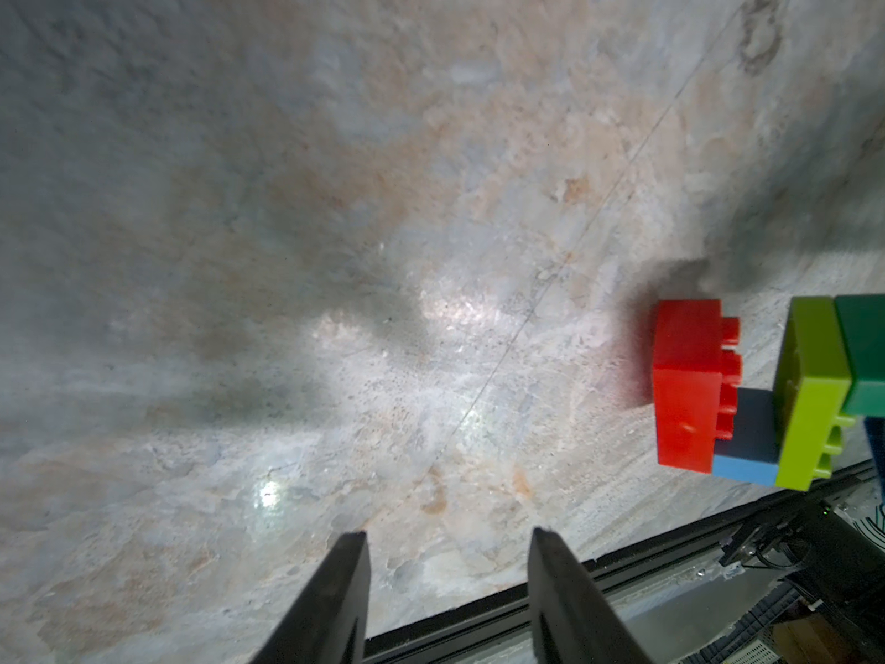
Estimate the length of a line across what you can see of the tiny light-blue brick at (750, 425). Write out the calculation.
Physical span ≈ 3.6 cm
Endpoints: (743, 481), (756, 389)
Span in the image = √((756 - 743)² + (481 - 389)²) = 93 px
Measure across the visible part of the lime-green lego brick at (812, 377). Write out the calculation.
Physical span ≈ 6.2 cm
Endpoints: (811, 297), (814, 478)
Span in the image = √((814 - 811)² + (478 - 297)²) = 181 px
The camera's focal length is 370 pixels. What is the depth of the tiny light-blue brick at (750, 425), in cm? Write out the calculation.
Depth = focal length · physical span / span in the image = 370 · 3.6 / 93 = 14.3 cm
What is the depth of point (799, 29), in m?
0.102
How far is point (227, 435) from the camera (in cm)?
10.2
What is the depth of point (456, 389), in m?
0.125
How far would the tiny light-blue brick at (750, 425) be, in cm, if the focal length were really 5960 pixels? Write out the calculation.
Depth = focal length · physical span / span in the image = 5960 · 3.6 / 93 = 230.7 cm
